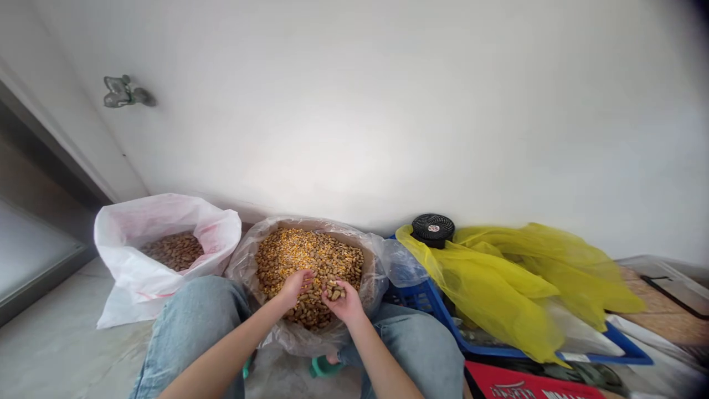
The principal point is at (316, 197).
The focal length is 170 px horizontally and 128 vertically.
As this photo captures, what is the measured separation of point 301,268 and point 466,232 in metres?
0.687

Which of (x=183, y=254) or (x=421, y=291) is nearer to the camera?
(x=421, y=291)

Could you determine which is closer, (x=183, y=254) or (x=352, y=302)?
(x=352, y=302)

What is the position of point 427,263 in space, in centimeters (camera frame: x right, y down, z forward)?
(34.5, 27.1, 54.3)

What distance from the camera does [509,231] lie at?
0.679 meters

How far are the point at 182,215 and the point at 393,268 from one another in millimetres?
782

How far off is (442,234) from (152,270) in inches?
35.22

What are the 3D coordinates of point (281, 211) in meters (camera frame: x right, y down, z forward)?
(-0.152, 0.079, 0.757)

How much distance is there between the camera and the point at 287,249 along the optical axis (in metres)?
0.677

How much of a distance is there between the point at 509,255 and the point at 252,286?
1005mm

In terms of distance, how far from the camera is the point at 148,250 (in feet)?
2.349

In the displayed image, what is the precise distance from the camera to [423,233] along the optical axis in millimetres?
684

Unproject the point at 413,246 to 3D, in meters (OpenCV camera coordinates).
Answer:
(0.336, 0.223, 0.605)

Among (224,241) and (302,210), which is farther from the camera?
(302,210)

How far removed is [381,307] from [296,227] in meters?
0.465

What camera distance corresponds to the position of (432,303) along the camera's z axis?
505 mm

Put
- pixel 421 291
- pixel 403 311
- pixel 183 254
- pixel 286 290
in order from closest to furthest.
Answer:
pixel 286 290 → pixel 403 311 → pixel 421 291 → pixel 183 254

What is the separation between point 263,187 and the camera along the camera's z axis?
2.313 feet

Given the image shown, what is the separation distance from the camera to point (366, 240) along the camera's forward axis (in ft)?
2.316

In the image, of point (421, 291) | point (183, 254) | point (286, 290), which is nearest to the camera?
point (286, 290)

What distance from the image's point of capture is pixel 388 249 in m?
0.646

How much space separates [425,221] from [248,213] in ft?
2.442

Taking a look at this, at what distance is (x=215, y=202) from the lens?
0.742 metres
